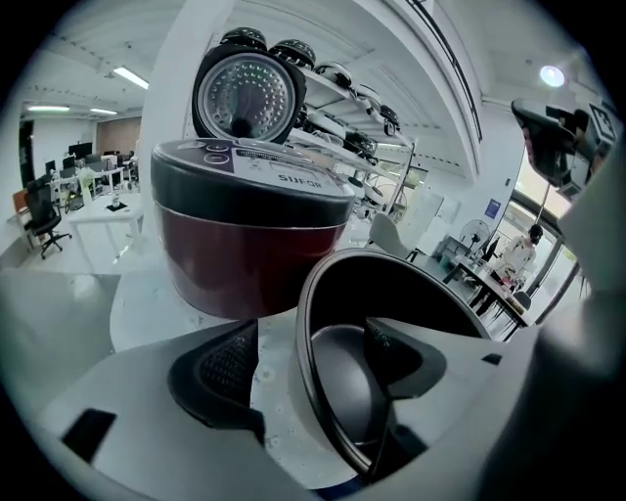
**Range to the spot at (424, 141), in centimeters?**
273.6 cm

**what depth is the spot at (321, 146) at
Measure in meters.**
0.966 m

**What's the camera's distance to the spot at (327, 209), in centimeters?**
11.2 cm

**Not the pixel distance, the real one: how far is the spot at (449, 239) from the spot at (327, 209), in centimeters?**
516.0 cm

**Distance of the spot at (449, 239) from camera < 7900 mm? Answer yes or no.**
yes

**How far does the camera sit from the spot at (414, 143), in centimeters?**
127.1 cm

